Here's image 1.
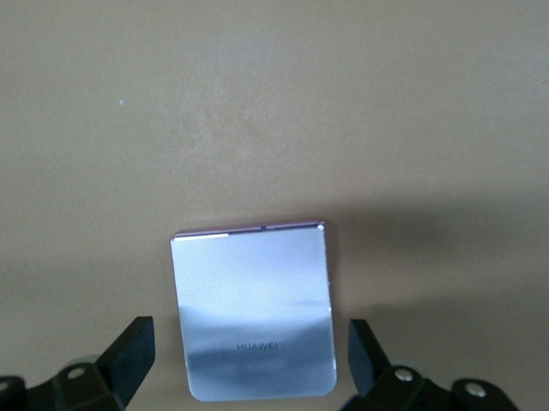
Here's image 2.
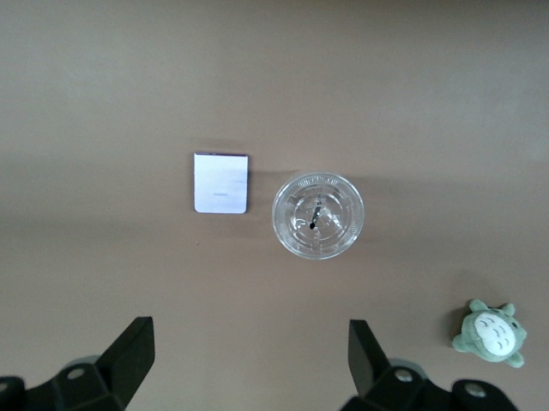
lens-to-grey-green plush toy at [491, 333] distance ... 20 inches.
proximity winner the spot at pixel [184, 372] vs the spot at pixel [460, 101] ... The spot at pixel [460, 101].
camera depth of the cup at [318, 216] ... 14 inches.
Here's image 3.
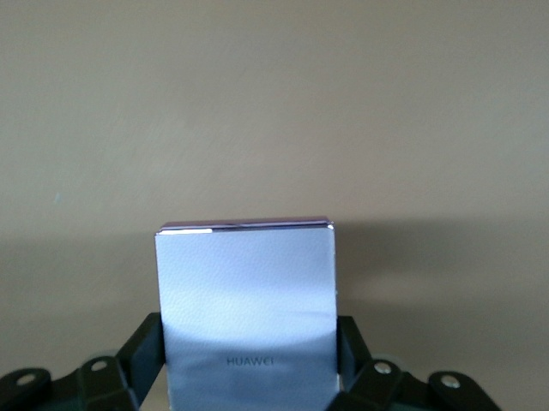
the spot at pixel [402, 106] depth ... 8 inches.
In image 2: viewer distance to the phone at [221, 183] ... 19 inches.
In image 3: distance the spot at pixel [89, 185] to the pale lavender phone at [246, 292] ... 5 inches.
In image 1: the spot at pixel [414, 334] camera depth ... 7 inches.
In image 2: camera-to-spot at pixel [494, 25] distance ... 18 inches.
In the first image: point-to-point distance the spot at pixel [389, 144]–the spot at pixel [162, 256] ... 5 inches.
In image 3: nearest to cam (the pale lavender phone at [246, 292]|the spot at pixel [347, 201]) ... The pale lavender phone at [246, 292].
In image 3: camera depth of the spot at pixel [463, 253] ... 8 inches.
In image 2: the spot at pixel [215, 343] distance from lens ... 22 inches.
